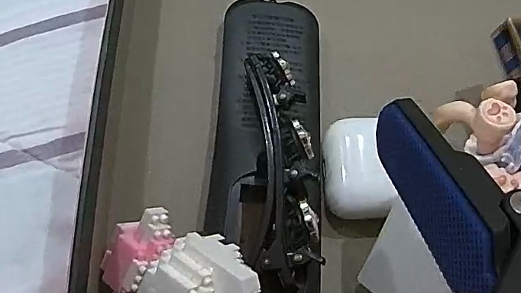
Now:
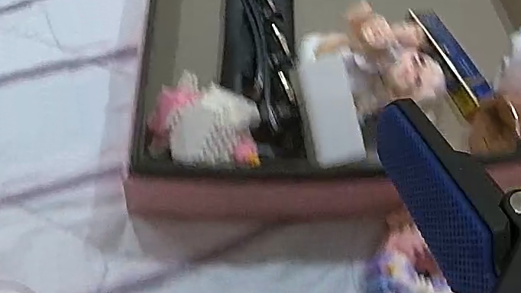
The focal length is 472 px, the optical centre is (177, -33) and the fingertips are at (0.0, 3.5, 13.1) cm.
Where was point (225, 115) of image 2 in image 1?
[207, 287]
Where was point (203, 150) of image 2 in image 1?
out of view
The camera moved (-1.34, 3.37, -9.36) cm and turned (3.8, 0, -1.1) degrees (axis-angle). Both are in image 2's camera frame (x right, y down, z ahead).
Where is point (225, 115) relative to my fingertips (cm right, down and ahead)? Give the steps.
In image 1: (207, 287)
Lens distortion: too large to triangulate
Estimated depth ≈ 19.4 cm
Right of the camera ≈ 2.0 cm
Down from the camera ≈ 6.3 cm
Offset = (right, down, depth) - fingertips = (2.0, 6.3, 19.4) - (0.0, 3.5, 13.1) = (2.0, 2.8, 6.3) cm
If I closed now, would that point be between the fingertips? no
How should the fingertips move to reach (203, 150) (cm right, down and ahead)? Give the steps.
In image 1: out of view, so can't triangulate
Estimated depth ≈ 18.9 cm
Right of the camera ≈ 1.1 cm
Down from the camera ≈ 7.7 cm
Offset = (right, down, depth) - fingertips = (1.1, 7.7, 18.9) - (0.0, 3.5, 13.1) = (1.1, 4.2, 5.8) cm
If I closed now, would that point be between the fingertips? no
